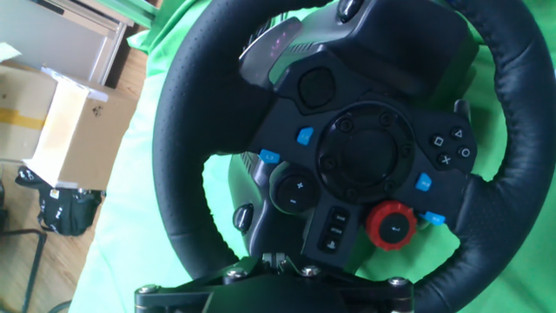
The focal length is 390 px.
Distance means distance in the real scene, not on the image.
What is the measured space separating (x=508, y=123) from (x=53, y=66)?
1.944m

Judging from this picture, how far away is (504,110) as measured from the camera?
280 mm

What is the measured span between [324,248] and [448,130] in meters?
0.120

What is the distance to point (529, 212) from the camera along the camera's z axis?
28.0 cm

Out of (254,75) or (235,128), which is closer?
(235,128)

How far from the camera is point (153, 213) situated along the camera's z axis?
1.961ft

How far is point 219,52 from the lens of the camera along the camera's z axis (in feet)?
0.719

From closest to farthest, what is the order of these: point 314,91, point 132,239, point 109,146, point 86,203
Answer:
point 314,91
point 132,239
point 109,146
point 86,203

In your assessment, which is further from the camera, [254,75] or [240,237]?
[240,237]

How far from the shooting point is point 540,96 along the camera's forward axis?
26.6 cm

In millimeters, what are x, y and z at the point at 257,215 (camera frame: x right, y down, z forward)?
(-21, 56, 350)

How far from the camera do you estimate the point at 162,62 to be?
0.605m

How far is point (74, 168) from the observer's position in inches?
65.82

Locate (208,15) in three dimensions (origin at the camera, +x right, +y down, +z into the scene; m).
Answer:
(-0.040, -0.076, 0.217)

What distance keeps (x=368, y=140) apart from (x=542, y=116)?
12.1 centimetres

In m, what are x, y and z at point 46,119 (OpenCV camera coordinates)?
(-1.019, -0.145, 1.715)

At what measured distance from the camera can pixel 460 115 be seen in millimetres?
277

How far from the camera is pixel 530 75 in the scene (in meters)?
0.262

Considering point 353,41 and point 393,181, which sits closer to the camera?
point 393,181

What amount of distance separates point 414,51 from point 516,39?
3.15 inches

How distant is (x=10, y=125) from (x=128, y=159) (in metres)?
1.295

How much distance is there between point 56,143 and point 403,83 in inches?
66.40

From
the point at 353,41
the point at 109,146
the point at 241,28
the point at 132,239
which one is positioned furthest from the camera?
the point at 109,146
